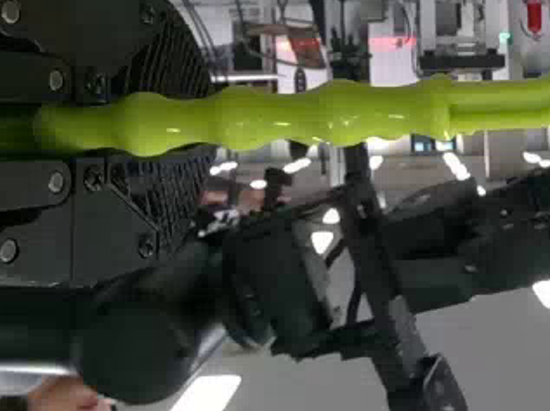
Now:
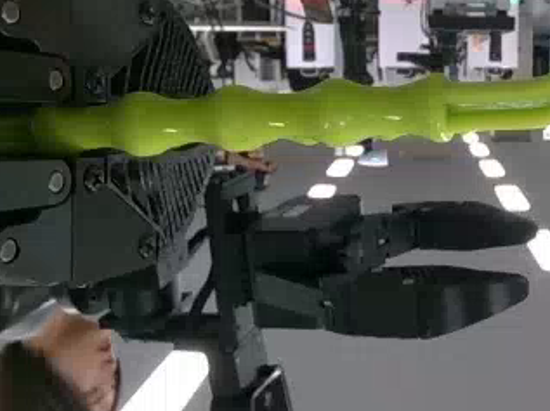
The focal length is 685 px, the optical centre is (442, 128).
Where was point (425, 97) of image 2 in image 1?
moved
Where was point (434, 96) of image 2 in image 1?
moved
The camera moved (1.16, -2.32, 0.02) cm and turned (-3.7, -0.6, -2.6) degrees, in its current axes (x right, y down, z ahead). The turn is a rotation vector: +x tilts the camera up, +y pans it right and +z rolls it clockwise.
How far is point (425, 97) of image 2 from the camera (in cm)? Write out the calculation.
In image 1: it moved, so can't triangulate
Depth by eye: about 14.6 cm
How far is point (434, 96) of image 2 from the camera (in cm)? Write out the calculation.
In image 1: it moved, so can't triangulate
Depth by eye: about 14.6 cm
